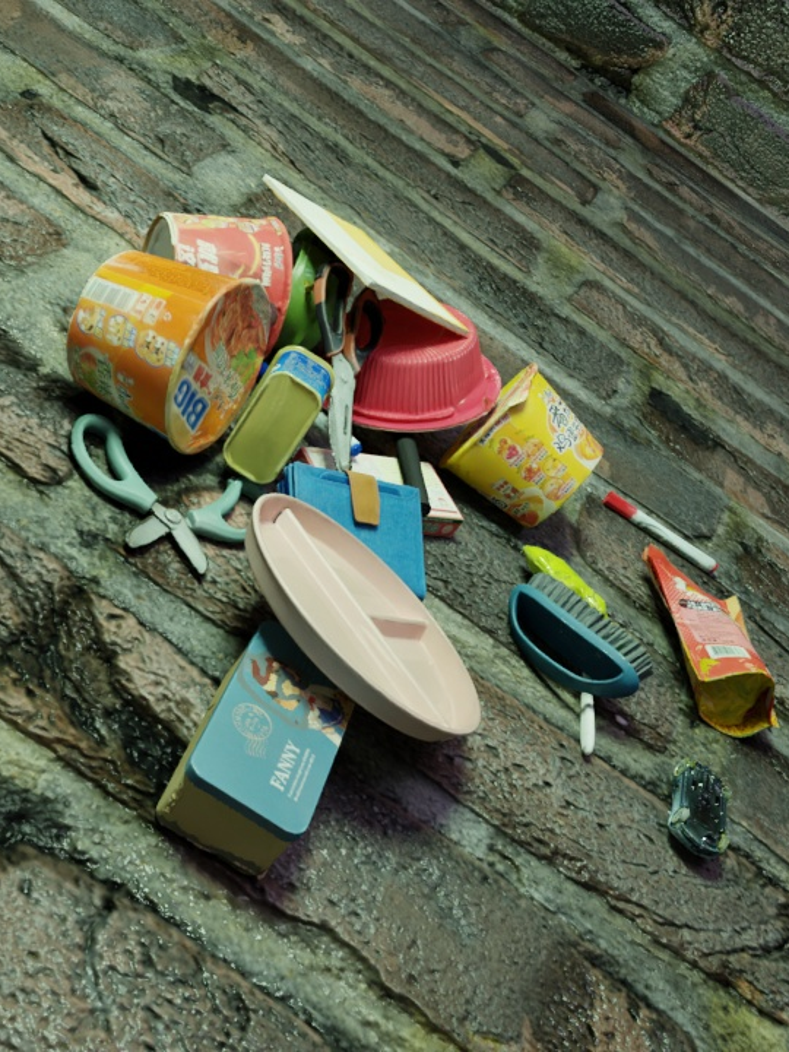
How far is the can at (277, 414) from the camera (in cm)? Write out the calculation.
Edges: (313, 353), (242, 477)
Real size parallel to the image plane ~ 12.0 cm
Size in pixels = sqrt((313 - 242)**2 + (477 - 353)**2) = 143 px
Focal length ~ 1340 px
Depth = focal length * real size / size in pixels = 1340 * 12.0 / 143 = 112.4 cm
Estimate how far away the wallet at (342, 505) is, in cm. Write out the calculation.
Edges: (281, 473), (426, 586)
Real size parallel to the image plane ~ 15.2 cm
Size in pixels = sqrt((426 - 281)**2 + (586 - 473)**2) = 184 px
Depth = focal length * real size / size in pixels = 1340 * 15.2 / 184 = 110.7 cm
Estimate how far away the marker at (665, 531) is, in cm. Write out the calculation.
Edges: (605, 495), (717, 569)
Real size parallel to the image plane ~ 14.8 cm
Size in pixels = sqrt((717 - 605)**2 + (569 - 495)**2) = 134 px
Depth = focal length * real size / size in pixels = 1340 * 14.8 / 134 = 148.0 cm
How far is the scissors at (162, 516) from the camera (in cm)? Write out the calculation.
Edges: (71, 453), (245, 534)
Real size parallel to the image plane ~ 15.4 cm
Size in pixels = sqrt((245 - 71)**2 + (534 - 453)**2) = 192 px
Depth = focal length * real size / size in pixels = 1340 * 15.4 / 192 = 107.5 cm
